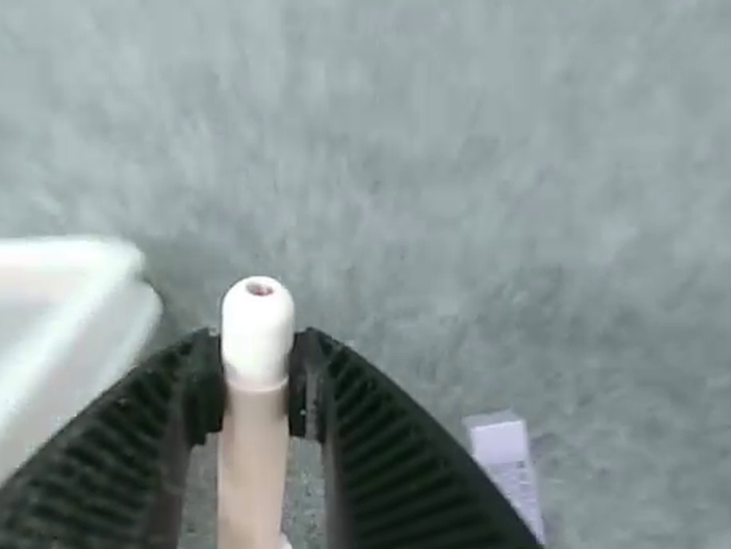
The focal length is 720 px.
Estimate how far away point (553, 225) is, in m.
0.207
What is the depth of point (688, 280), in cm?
20.5
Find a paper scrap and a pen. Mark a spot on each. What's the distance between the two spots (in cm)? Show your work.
Paper scrap: at (501, 460), depth ≈ 19.9 cm
Pen: at (246, 487), depth ≈ 14.2 cm
Offset across the image ≈ 6.6 cm
Depth offset = 19.9 - 14.2 = 5.7 cm
Distance = √(offset across the image² + depth offset²) = √(6.6² + 5.7²) = 8.7 cm
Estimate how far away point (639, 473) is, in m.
0.208
